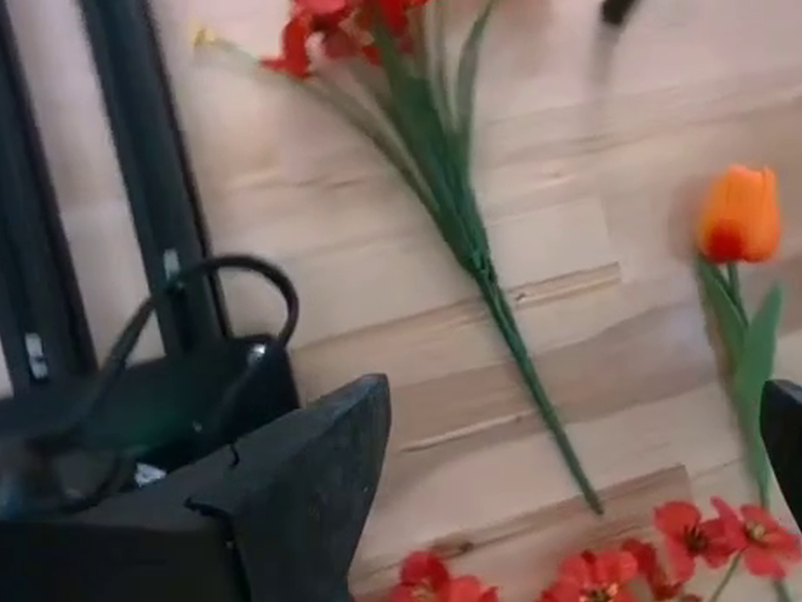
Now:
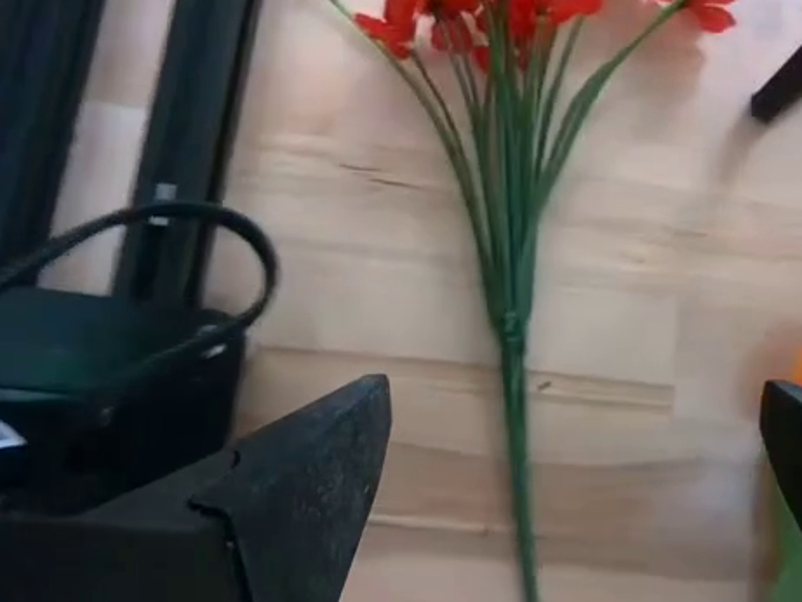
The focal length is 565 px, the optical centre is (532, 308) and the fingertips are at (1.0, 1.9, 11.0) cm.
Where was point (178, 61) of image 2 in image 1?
[129, 149]
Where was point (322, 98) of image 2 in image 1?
[256, 135]
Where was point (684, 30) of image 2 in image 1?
out of view
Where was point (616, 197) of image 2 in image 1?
[522, 130]
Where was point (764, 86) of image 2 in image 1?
out of view
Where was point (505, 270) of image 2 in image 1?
[457, 220]
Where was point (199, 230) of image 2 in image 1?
[208, 280]
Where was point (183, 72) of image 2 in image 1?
[137, 155]
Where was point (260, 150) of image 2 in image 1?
[226, 197]
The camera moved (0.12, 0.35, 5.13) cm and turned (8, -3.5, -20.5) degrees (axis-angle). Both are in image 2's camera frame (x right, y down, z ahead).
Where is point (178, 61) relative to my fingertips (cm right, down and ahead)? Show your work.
Match in image 1: (129, 149)
Lens distortion: small
Corrected for the turn = (129, 149) rotated by (-8, 3.5, 20.5) degrees = (254, 120)
Parallax in x = 254 - 178 = 76 px
Pixels from centre = 254 - 532 = -278 px
Depth = (focal length × move right - pixels from centre × move ahead) / parallax = (565 × 0.12 - (-278) × 5.13) / 76 = (67.8 - (-1426.14)) / 76 = 1493.94 / 76 = 19.7 cm
Right of the camera ≈ -12.5 cm
Down from the camera ≈ -8.7 cm
From the fingertips = (right, down, depth) - fingertips = (-12.5, -8.7, 19.7) - (1.0, 1.9, 11.0) = (-13.5, -10.6, 8.7) cm
Between the fingers? no
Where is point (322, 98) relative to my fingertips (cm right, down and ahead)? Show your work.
Match in image 1: (256, 135)
Lens distortion: small
Corrected for the turn = (256, 135) rotated by (-8, 3.5, 20.5) degrees = (366, 146)
Parallax in y = 146 - 98 = 48 px
Pixels from centre = 146 - 308 = -162 px
Depth = (focal length × move down - pixels from centre × move ahead) / parallax = (565 × 0.35 - (-162) × 5.13) / 48 = (197.75 - (-831.06)) / 48 = 1028.81 / 48 = 21.4 cm
Right of the camera = (x - centre x) × depth / focal length = (322 - 532) × 21.4 / 565 = -8.0 cm
Down from the camera = (y - centre y) × depth / focal length = (98 - 308) × 21.4 / 565 = -8.0 cm
From the fingertips = (right, down, depth) - fingertips = (-8.0, -8.0, 21.4) - (1.0, 1.9, 11.0) = (-9.0, -9.9, 10.4) cm
Between the fingers? no
